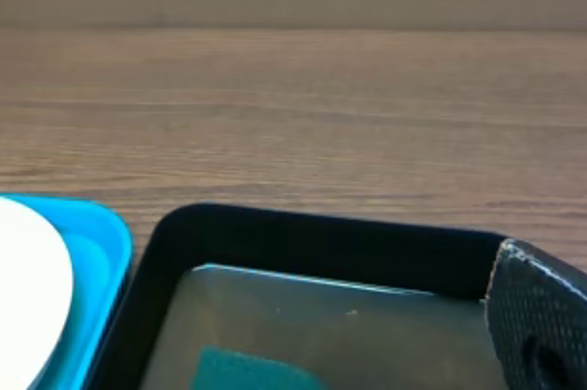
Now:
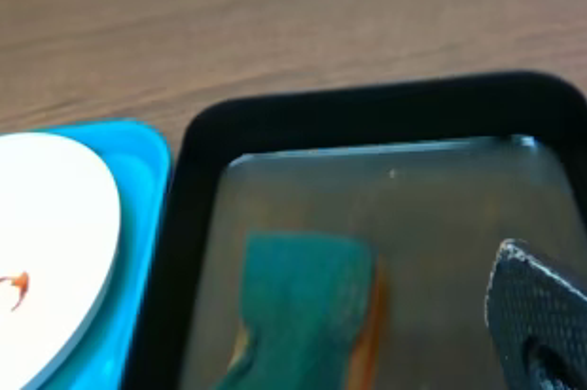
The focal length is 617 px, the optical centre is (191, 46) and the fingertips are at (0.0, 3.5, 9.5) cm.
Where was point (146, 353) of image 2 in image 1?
out of view
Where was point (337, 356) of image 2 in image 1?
out of view
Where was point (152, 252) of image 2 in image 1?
[98, 347]
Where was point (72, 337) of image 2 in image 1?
out of view
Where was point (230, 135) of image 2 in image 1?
[197, 239]
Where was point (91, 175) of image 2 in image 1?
[47, 251]
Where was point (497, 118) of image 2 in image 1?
[462, 277]
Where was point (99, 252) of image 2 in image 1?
[42, 336]
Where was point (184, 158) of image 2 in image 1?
[149, 254]
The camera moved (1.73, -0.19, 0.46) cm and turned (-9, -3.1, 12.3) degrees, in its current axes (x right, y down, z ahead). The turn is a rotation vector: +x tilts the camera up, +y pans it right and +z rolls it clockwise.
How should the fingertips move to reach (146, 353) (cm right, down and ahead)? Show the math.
Match in image 1: out of view, so can't triangulate
Depth ≈ 25.1 cm
Right of the camera = (x - centre x) · depth / focal length = (146 - 191) · 25.1 / 617 = -1.8 cm
Down from the camera = (y - centre y) · depth / focal length = (353 - 46) · 25.1 / 617 = 12.5 cm
From the fingertips = (right, down, depth) - fingertips = (-1.8, 12.5, 25.1) - (0.0, 3.5, 9.5) = (-1.8, 9.0, 15.6) cm
Between the fingers? no
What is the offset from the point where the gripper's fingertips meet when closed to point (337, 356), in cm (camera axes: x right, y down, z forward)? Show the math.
Match in image 1: out of view, so can't triangulate
Depth ≈ 22.3 cm
Right of the camera = (x - centre x) · depth / focal length = (337 - 191) · 22.3 / 617 = 5.3 cm
Down from the camera = (y - centre y) · depth / focal length = (356 - 46) · 22.3 / 617 = 11.2 cm
From the fingertips = (right, down, depth) - fingertips = (5.3, 11.2, 22.3) - (0.0, 3.5, 9.5) = (5.3, 7.7, 12.8) cm
Between the fingers? no
